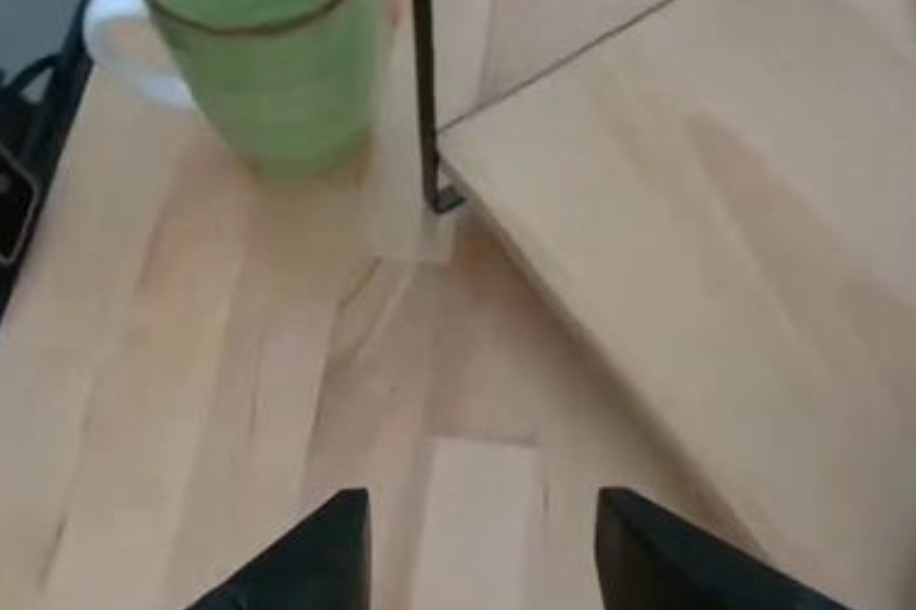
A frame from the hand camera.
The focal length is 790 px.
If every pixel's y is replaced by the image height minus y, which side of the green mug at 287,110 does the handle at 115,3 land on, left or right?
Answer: left
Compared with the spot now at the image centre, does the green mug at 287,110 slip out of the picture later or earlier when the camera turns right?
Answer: earlier
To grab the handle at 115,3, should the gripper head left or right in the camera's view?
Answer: left
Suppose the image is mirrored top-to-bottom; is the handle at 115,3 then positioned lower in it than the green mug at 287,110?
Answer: yes
